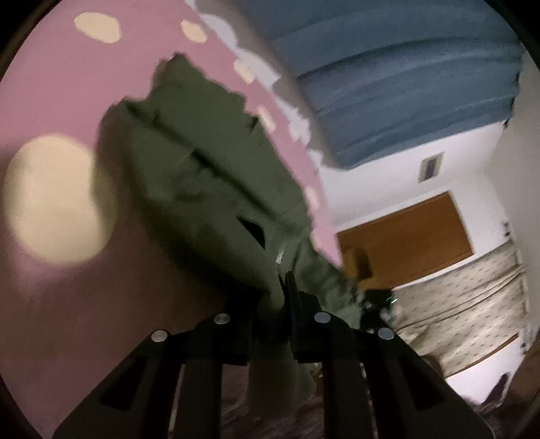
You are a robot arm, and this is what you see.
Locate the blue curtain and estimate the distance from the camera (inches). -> (405, 84), 29 in
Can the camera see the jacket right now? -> yep
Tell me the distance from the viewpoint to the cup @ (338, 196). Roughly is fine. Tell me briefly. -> I'd need a view that shows the cup, and this one doesn't.
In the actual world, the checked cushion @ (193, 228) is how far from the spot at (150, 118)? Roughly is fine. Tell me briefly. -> No checked cushion in view, so I can't say.
